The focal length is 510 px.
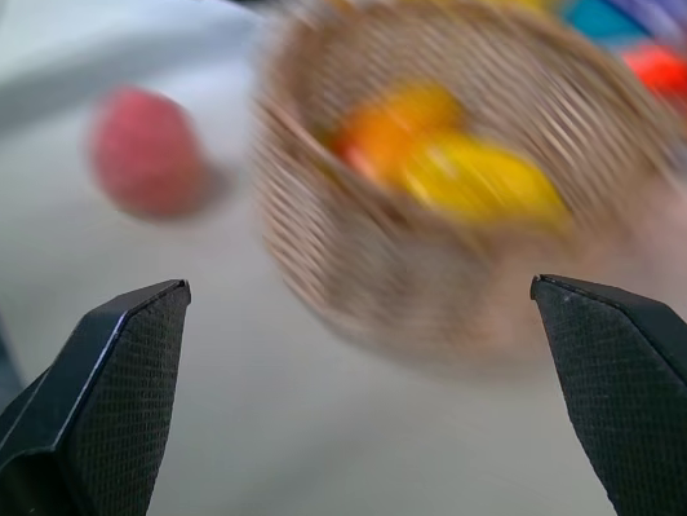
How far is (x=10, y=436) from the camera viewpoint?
0.181 ft

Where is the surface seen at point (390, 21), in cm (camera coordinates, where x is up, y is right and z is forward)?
(13.3, 2.6, 29.1)

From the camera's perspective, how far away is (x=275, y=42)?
25.5 centimetres

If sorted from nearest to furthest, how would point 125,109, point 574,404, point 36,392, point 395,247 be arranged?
point 36,392
point 574,404
point 395,247
point 125,109

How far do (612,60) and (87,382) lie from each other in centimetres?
28.6

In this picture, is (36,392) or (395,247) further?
(395,247)

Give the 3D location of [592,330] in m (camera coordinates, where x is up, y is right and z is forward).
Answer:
(-0.012, 0.041, 0.085)

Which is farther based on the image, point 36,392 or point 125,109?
point 125,109

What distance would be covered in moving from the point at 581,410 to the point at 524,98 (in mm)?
263

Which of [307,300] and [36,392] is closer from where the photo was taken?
[36,392]

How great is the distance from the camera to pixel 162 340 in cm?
8.6

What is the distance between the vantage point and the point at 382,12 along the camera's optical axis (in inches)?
11.23

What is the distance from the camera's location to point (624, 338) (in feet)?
0.25

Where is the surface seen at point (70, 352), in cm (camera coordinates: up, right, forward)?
(-1.3, -3.7, 6.6)

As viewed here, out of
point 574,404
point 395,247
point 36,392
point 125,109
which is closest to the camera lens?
point 36,392

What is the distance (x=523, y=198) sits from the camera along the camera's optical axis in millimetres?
255

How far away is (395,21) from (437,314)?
17.2cm

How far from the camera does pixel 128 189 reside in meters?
0.27

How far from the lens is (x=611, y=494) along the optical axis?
7.8 centimetres

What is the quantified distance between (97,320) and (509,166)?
238 millimetres

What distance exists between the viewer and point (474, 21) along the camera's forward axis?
29.5 centimetres

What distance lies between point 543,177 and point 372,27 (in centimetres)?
12.5

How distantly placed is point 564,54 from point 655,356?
0.841 ft
